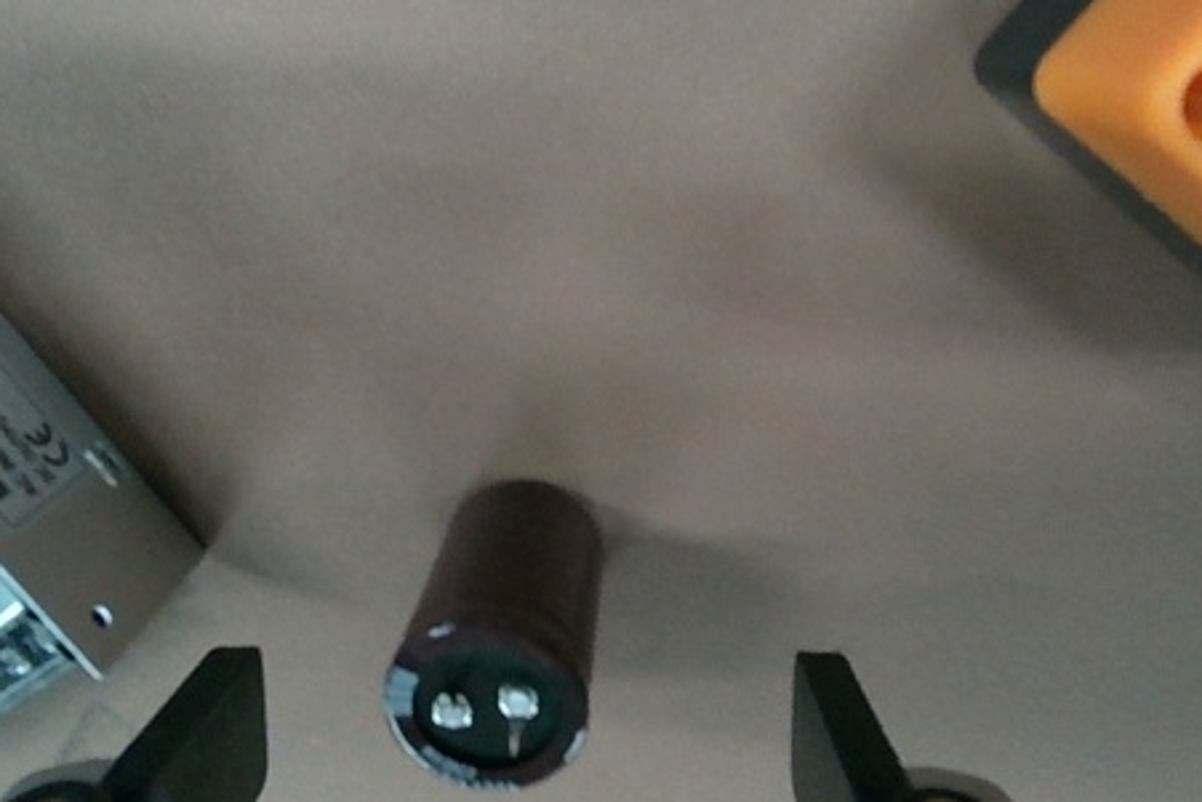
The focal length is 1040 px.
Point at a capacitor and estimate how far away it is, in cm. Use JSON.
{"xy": [486, 694], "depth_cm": 14.7}
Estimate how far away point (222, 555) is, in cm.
19.5
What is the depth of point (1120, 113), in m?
0.108
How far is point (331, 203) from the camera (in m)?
0.174
